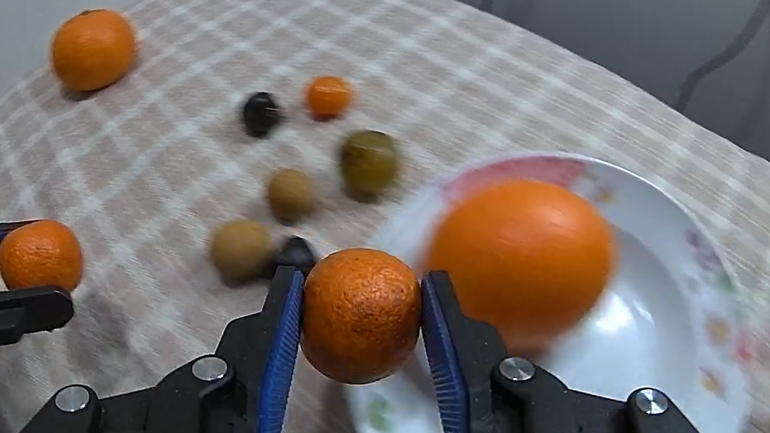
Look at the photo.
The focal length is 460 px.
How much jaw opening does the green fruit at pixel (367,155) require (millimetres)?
Something like 29 mm.
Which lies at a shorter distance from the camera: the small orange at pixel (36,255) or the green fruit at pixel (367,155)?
The small orange is closer.
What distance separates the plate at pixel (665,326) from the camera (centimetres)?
The camera is 16.6 cm from the plate at pixel (665,326).
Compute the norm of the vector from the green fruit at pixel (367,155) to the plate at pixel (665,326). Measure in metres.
It comes to 0.168 m.
